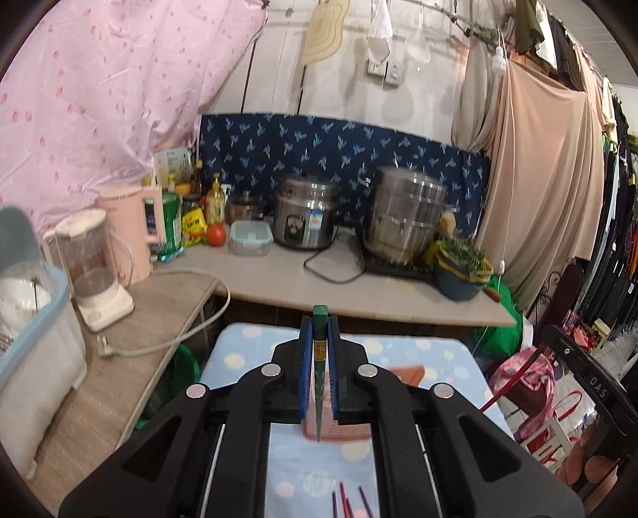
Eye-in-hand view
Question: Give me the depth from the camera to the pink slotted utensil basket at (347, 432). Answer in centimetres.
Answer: 33.2

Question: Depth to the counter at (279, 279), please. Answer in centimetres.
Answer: 73.7

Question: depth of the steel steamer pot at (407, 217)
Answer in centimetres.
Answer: 76.5

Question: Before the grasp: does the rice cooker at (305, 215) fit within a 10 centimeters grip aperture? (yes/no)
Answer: No.

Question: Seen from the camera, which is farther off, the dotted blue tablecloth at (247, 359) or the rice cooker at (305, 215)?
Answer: rice cooker

